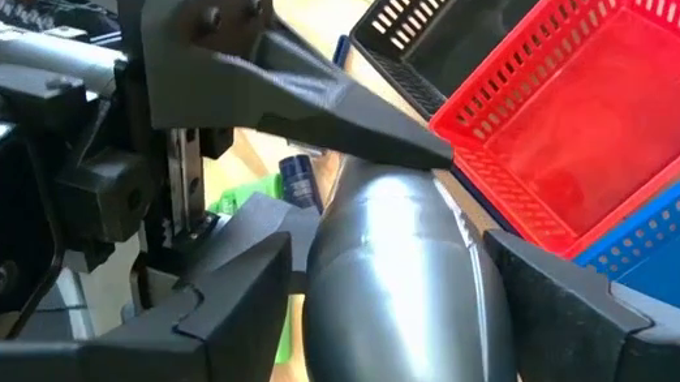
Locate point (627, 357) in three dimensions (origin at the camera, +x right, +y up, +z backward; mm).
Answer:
(44, -26, -63)

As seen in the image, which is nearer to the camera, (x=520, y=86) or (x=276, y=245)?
(x=276, y=245)

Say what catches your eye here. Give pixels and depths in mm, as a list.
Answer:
- grey bottle [395, 290]: 72 mm

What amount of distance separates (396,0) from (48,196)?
0.277 meters

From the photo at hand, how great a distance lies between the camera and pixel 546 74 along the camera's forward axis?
27.1 cm

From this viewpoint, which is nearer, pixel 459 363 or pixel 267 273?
pixel 459 363

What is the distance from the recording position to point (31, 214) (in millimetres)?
106

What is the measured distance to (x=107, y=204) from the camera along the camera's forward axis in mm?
114

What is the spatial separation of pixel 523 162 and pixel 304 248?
0.194m

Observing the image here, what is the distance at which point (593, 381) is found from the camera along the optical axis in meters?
0.071

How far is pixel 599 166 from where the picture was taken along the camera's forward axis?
0.250 metres

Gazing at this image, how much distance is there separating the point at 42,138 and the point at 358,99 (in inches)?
3.18

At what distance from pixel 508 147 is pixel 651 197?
0.105m

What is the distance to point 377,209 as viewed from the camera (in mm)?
91

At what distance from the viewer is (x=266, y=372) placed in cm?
8.7

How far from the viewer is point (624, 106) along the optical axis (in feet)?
0.810

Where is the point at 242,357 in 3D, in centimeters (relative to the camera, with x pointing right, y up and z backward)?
(-1.7, -2.9, -7.4)

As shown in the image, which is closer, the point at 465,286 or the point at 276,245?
the point at 465,286
